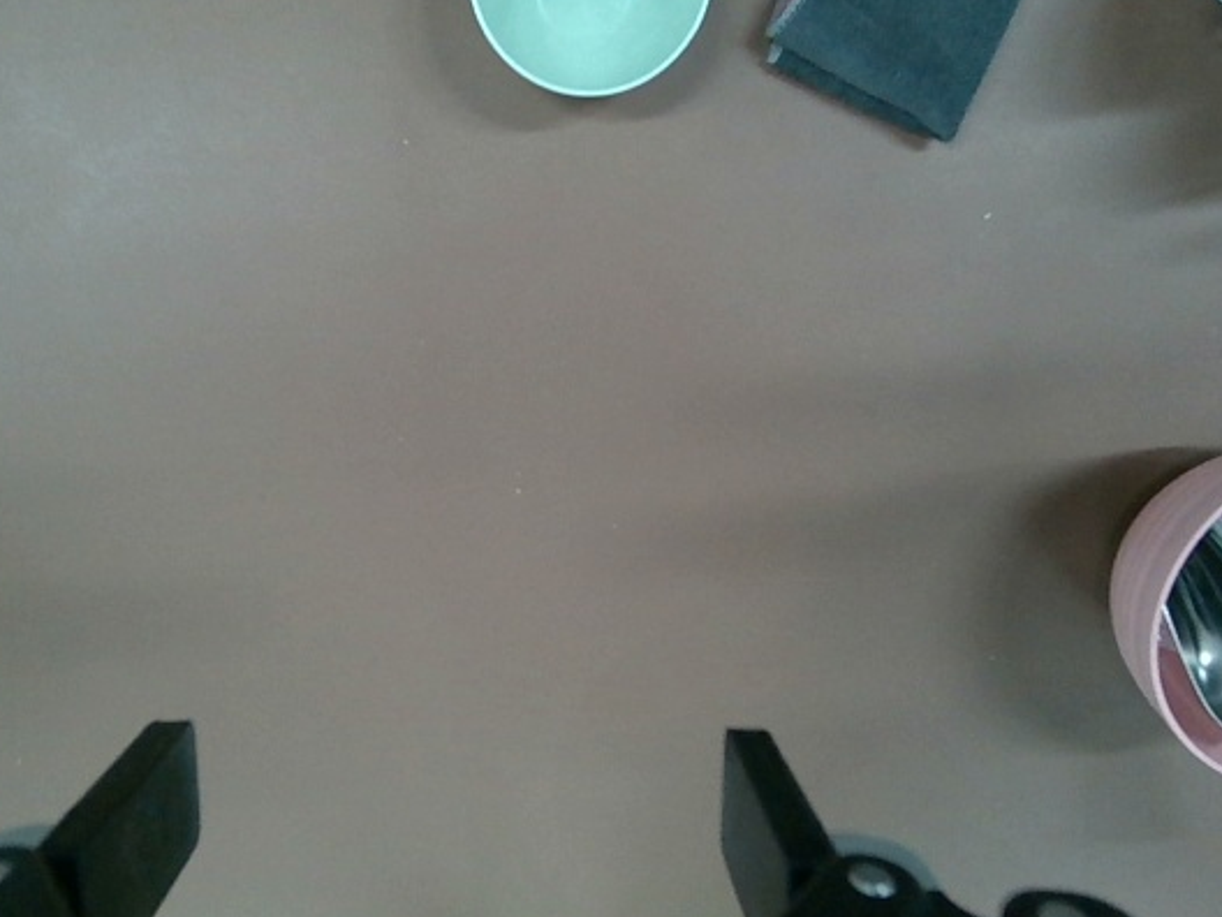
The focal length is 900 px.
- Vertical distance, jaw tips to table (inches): 15
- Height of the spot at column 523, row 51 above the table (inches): 1
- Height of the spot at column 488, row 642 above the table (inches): 0
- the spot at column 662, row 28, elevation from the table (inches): 1
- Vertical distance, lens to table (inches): 21
